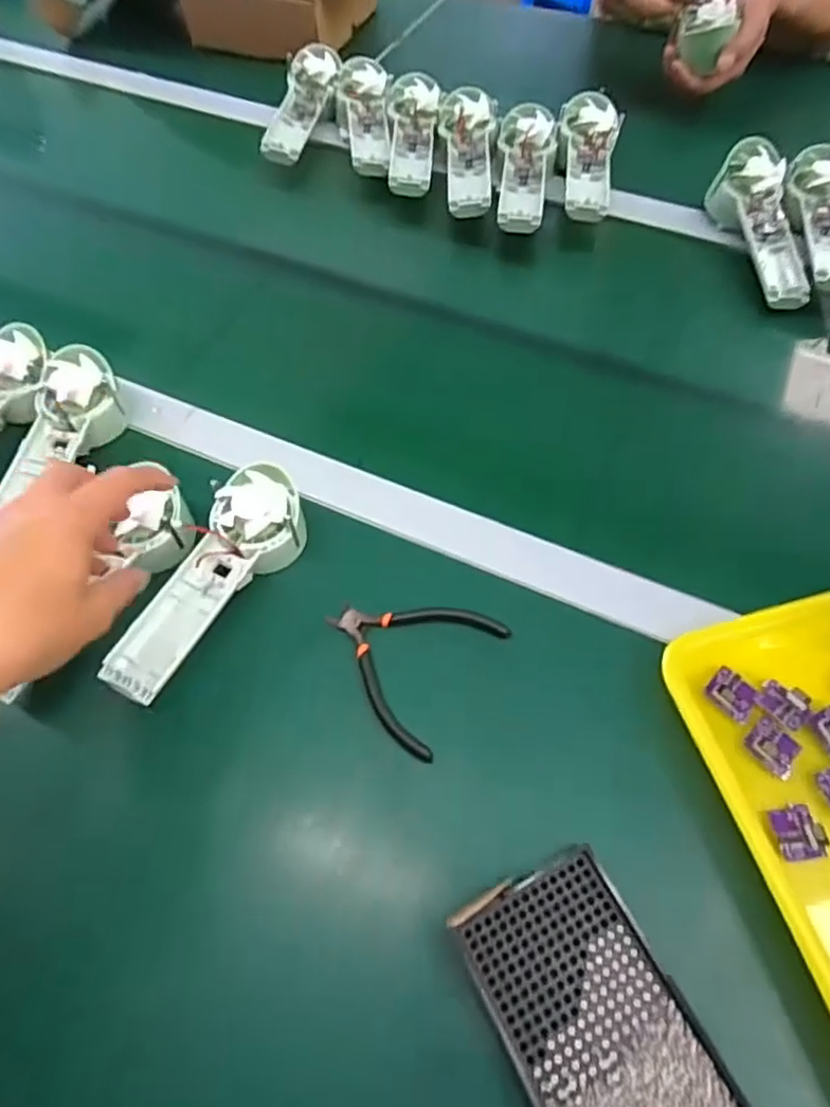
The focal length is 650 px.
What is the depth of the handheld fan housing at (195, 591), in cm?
44.1
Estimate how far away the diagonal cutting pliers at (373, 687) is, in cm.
43.6
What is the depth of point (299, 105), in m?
0.708
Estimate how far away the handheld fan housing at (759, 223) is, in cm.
62.6
